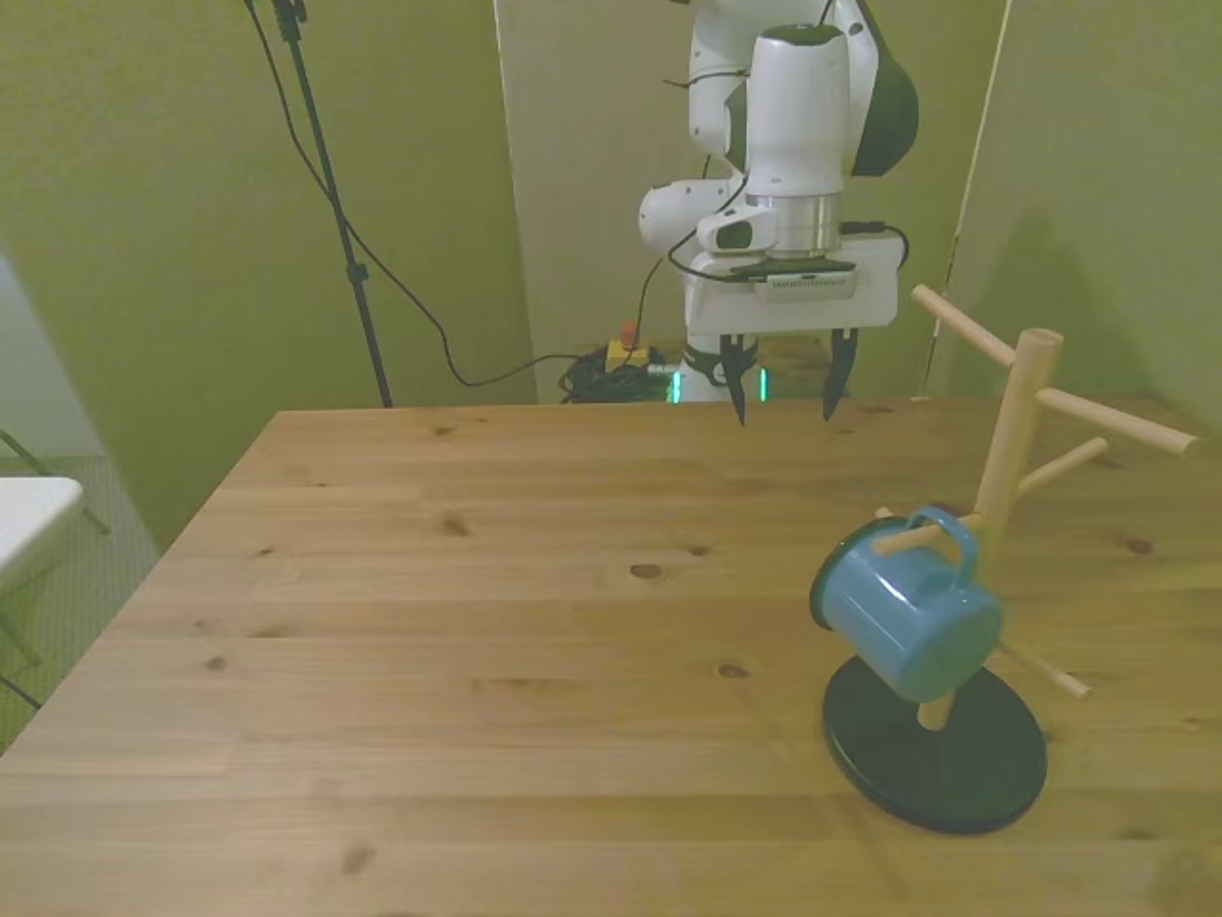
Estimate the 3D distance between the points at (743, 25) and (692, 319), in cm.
37.0
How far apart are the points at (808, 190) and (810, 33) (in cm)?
11.9
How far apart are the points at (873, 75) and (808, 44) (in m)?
0.129
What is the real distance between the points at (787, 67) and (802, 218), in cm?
11.8
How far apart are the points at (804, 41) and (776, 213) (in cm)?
13.1
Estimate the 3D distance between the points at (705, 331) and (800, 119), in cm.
19.7
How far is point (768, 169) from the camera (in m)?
0.643
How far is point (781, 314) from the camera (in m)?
0.705
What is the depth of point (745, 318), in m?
0.707
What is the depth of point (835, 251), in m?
0.681
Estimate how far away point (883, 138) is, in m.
0.692
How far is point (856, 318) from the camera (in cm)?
70.7
